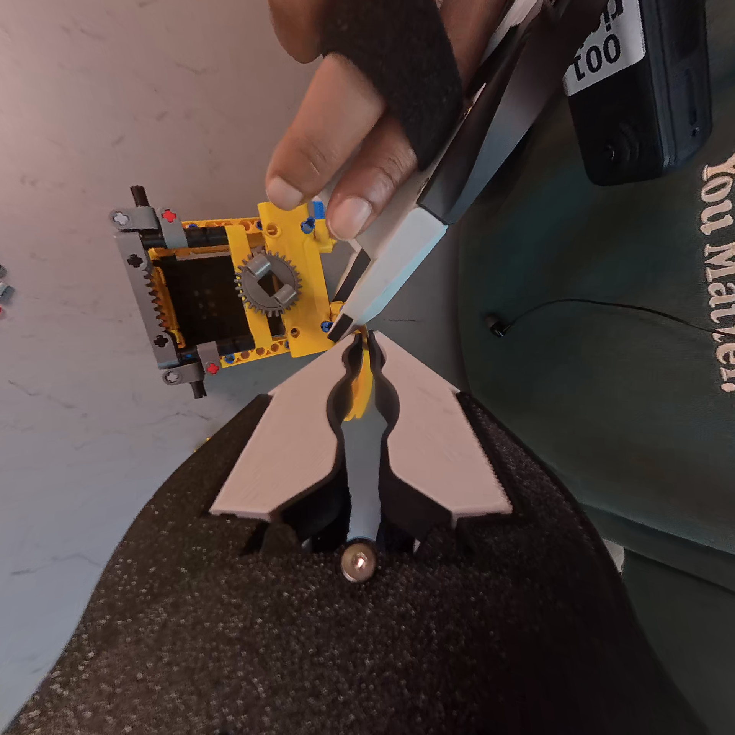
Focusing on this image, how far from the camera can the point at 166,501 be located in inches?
2.58

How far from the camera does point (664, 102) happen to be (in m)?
0.121

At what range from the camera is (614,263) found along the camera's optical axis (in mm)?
212

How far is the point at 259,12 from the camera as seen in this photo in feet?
0.705

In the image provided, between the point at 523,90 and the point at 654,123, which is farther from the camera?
the point at 654,123

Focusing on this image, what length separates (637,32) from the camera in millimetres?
112

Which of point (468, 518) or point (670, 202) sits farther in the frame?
point (670, 202)

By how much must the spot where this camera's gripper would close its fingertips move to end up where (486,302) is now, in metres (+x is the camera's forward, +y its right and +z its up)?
(0.127, 0.108, 0.044)

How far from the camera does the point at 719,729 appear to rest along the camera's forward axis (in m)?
0.240

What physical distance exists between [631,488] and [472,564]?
0.250 metres

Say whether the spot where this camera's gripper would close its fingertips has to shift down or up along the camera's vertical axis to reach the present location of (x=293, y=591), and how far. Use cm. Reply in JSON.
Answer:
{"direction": "down", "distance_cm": 5.0}

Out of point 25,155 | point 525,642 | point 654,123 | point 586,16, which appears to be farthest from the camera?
point 25,155

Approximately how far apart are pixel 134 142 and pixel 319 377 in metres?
0.212

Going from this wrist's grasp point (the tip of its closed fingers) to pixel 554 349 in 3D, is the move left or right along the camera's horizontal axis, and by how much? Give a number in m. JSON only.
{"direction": "right", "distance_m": 0.150}

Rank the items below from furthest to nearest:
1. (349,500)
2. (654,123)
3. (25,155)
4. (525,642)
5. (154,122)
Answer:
(349,500) > (154,122) > (25,155) > (654,123) > (525,642)

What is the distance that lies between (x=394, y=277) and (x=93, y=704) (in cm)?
12.1

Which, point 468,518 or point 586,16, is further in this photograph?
point 586,16

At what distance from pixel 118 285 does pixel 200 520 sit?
0.654 ft

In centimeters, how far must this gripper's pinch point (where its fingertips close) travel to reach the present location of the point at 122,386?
16.8

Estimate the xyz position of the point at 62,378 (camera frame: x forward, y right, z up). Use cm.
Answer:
(18.7, -18.5, -0.6)

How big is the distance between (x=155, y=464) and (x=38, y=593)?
0.312 feet

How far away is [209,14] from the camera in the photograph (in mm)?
202

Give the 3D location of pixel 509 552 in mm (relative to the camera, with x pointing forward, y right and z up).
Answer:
(57, 26, -34)

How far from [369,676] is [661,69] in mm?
203

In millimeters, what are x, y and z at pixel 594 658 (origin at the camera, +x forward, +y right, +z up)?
(42, 31, -40)

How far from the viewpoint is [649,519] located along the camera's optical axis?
0.732ft

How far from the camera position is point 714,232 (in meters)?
0.178
